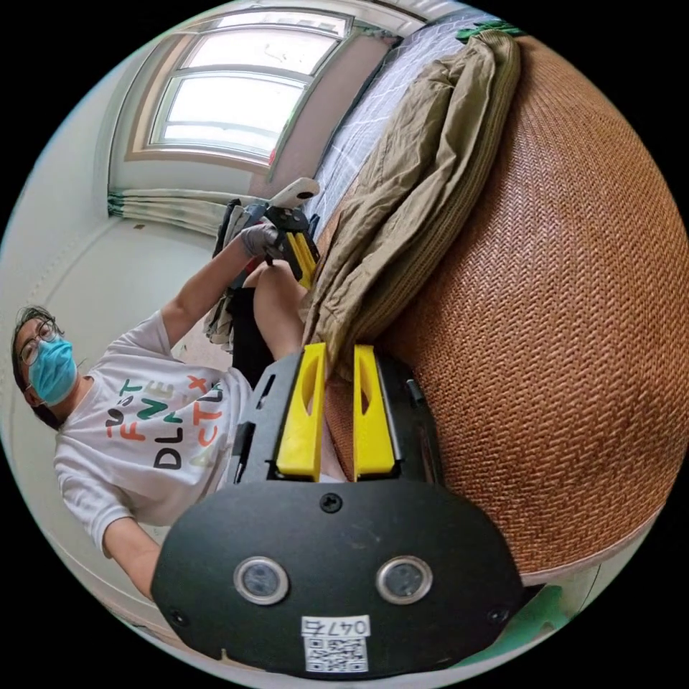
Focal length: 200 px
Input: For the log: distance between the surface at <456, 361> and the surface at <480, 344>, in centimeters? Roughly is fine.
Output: Close to 2 centimeters.
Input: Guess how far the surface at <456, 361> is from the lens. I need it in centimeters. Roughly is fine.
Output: Maybe 11 centimeters.
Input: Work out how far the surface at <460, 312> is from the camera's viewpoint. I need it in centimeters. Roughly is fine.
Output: 11 centimeters.
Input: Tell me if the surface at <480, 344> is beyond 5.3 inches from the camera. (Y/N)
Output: N.
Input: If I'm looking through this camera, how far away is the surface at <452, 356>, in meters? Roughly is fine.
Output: It's roughly 0.11 meters from the lens.
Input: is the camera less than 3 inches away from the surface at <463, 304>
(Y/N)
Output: N.
